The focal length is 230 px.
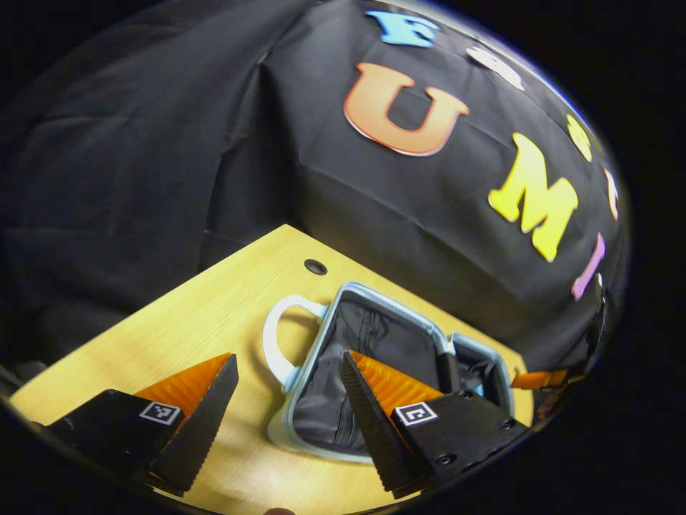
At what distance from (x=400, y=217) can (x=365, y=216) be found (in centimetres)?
8.8

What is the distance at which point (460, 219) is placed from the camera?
1.711 feet

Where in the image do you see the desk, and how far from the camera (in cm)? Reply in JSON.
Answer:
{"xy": [184, 321], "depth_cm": 20.1}

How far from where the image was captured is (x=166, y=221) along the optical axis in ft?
1.50

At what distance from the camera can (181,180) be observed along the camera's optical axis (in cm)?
42.6

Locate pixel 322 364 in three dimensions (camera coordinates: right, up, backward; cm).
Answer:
(-1.7, -12.7, -21.4)

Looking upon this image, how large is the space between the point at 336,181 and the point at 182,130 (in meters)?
0.41

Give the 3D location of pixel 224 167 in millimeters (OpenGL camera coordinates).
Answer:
(-300, 274, -494)

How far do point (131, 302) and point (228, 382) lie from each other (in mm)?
713

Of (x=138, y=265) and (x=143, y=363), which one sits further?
(x=138, y=265)

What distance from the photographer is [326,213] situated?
1.849ft

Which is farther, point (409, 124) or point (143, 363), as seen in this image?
point (409, 124)

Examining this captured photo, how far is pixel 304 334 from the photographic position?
286 millimetres

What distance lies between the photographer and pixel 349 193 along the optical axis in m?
0.53

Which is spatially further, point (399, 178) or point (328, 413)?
point (399, 178)

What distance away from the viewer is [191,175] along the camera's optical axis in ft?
1.44

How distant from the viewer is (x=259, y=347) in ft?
0.76

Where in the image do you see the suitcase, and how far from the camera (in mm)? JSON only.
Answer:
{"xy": [333, 315], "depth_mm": 266}

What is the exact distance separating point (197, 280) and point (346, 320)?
218mm
